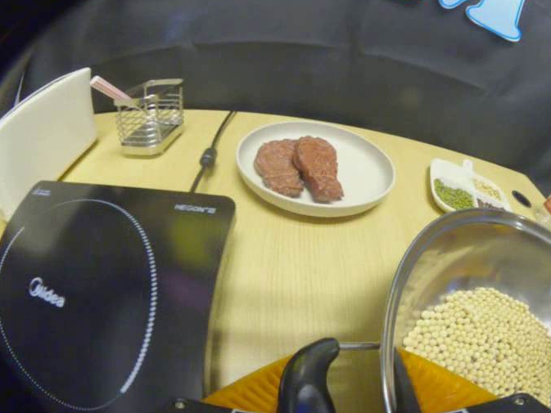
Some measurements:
| 3D dist the steel pot at pixel <508, 254> to the black side handle at pixel <311, 410> | 23.8 centimeters |
| camera-to-black side handle at pixel <311, 410> distance | 7.0 centimeters |
| spatial distance the point at <296, 36> to the point at <292, 385> | 51.1 centimeters |
| camera depth of the steel pot at pixel <508, 254> | 17.2 centimeters |
| depth at the point at <526, 139> | 41.2 centimeters |
